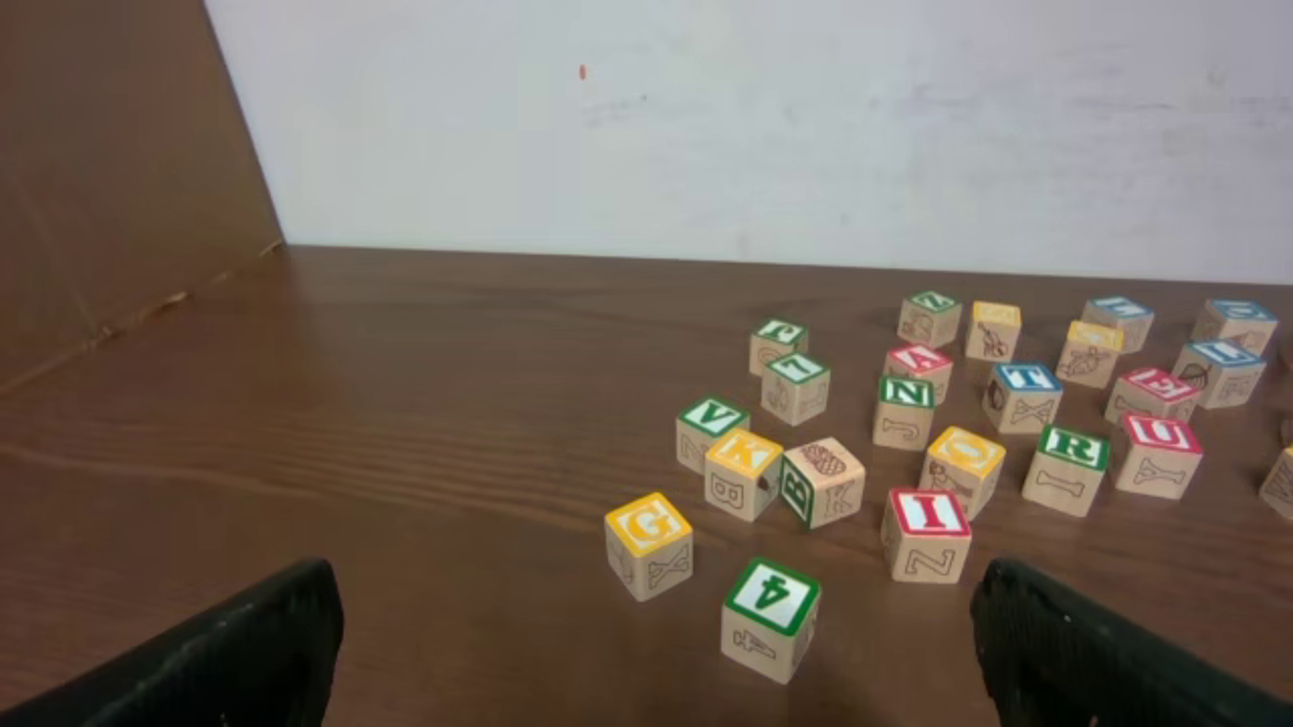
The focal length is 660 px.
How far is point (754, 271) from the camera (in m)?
0.598
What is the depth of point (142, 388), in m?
0.463
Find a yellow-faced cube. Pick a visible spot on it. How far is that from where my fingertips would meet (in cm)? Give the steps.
Where the fingertips would meet: at (644, 596), depth: about 9.5 cm
Yellow-faced cube: at (649, 532), depth: about 28.8 cm
Forward = object depth - fingertip depth = 28.8 - 9.5 = 19.3 cm
Right of the fingertips: about 0.0 cm
Down from the fingertips: about 4.0 cm
Total distance = sqrt(forward^2 + right^2 + down^2) = sqrt(19.3^2 + 0.0^2 + 4.0^2) = 19.7 cm
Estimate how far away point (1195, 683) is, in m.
0.061
